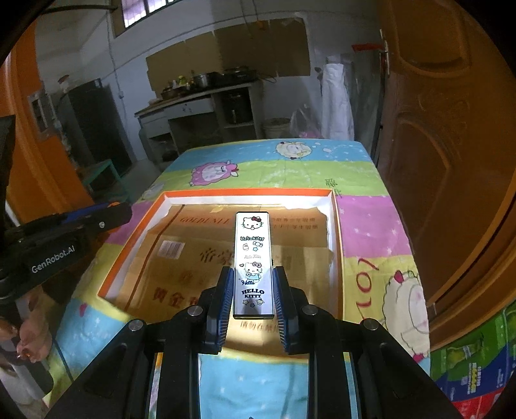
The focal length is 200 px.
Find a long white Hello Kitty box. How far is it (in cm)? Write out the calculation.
Location: (252, 261)
Endpoints: (233, 265), (272, 265)
Size in the image = 272 - 233 = 39 px
Actual size ≈ 2.5 cm
Distance = focal length · actual size / size in the image = 200 · 2.5 / 39 = 12.8 cm
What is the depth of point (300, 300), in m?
0.081
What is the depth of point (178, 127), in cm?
171.2
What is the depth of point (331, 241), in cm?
24.4
